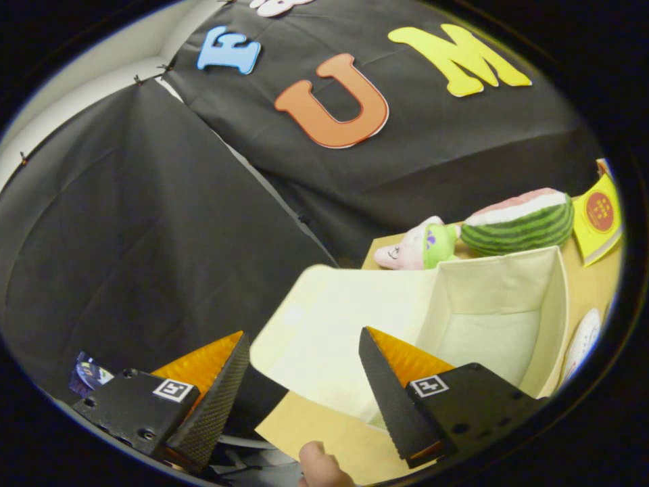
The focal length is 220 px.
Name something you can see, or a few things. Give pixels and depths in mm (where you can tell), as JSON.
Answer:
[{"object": "watermelon toy", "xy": [518, 223]}, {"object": "lid", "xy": [336, 331]}, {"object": "yellow card", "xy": [598, 216]}, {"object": "counter", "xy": [328, 433]}, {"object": "pink plush", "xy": [417, 247], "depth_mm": 470}, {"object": "box", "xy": [498, 318]}]

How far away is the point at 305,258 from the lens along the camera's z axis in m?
0.85

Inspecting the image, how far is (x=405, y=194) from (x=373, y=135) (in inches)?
9.20

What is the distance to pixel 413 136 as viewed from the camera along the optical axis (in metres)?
0.51

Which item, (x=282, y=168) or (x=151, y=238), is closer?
(x=151, y=238)

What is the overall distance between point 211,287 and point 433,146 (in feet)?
2.74

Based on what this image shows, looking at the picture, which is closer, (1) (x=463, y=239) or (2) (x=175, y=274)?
(1) (x=463, y=239)

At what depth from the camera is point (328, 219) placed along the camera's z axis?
87.4 centimetres

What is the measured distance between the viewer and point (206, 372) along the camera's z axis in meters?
0.08

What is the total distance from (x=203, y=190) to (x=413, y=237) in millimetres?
671

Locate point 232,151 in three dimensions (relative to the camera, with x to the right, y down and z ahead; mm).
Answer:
(-373, -445, 779)

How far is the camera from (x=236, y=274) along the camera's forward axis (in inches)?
26.57

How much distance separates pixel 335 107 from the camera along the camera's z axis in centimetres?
53.6

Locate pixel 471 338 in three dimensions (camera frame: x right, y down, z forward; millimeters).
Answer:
(271, 190, 284)

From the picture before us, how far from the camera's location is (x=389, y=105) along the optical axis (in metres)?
0.47

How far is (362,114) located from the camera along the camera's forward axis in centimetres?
52.3

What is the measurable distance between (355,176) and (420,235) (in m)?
0.33

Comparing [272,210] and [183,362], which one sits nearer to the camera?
[183,362]
